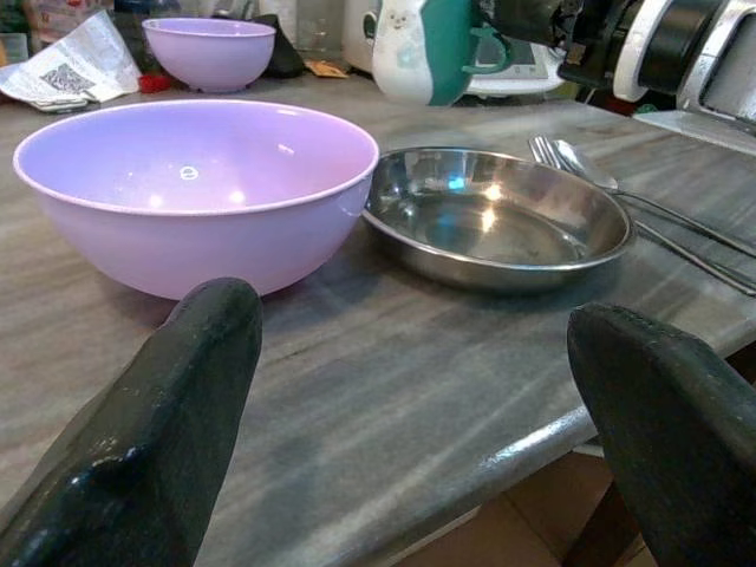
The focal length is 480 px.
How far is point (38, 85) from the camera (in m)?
0.439
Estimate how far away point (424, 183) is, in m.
0.307
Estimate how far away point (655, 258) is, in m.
0.291
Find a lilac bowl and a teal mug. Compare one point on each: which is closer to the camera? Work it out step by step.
Lilac bowl: pixel (219, 59), depth ~ 49.6 cm
Teal mug: pixel (427, 38), depth ~ 29.2 cm
Depths: 29.2 < 49.6
Closer: teal mug
